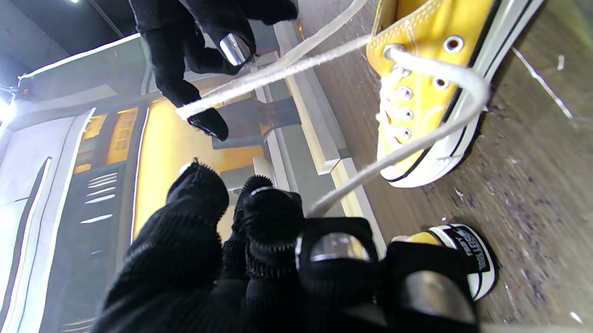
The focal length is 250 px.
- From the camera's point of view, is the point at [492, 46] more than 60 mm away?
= Yep.
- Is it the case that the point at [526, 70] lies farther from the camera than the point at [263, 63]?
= Nope.
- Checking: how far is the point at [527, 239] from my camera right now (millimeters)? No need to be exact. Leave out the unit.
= 156
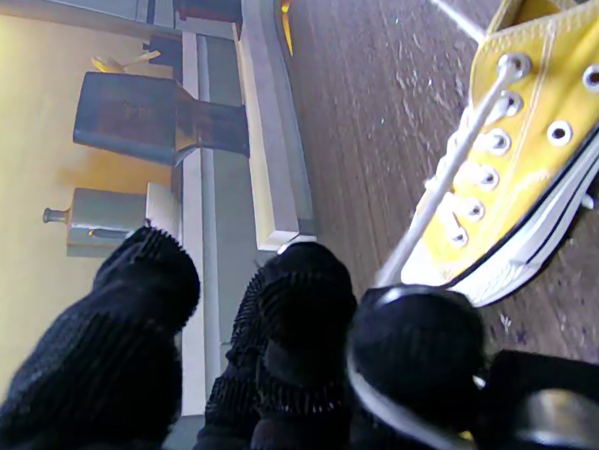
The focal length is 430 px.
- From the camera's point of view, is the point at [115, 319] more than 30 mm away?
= Yep.
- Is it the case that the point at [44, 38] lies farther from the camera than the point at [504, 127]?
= Yep.
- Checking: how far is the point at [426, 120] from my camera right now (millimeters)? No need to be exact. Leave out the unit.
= 333
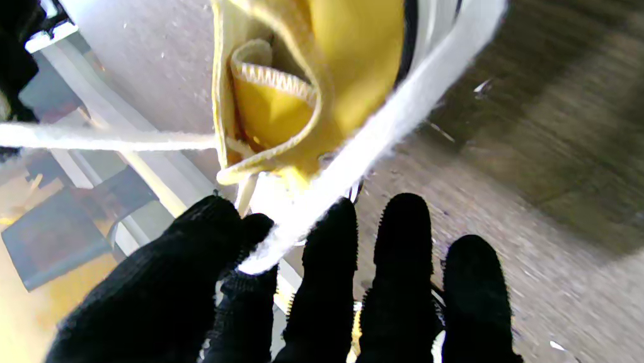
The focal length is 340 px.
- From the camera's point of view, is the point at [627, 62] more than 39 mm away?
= Yep.
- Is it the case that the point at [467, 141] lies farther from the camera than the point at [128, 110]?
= Nope.
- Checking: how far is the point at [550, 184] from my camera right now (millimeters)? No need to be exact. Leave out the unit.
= 116
